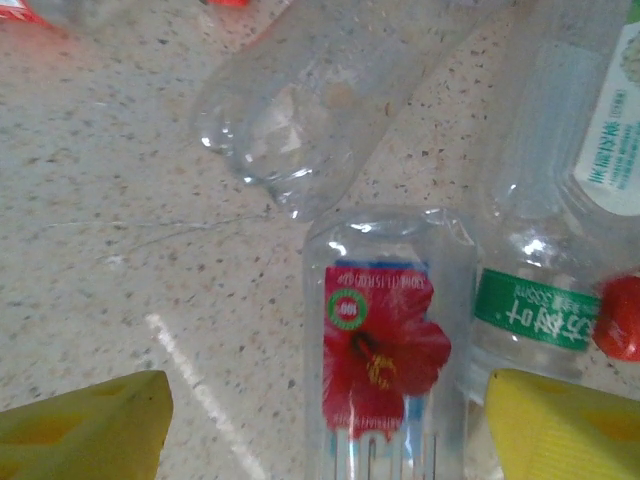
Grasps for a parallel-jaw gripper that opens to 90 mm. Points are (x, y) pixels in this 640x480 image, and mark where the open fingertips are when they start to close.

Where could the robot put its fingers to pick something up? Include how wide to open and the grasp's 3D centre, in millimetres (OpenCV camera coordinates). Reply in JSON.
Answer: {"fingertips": [[237, 205], [333, 93]], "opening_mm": 60, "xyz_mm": [-15, -38, 159]}

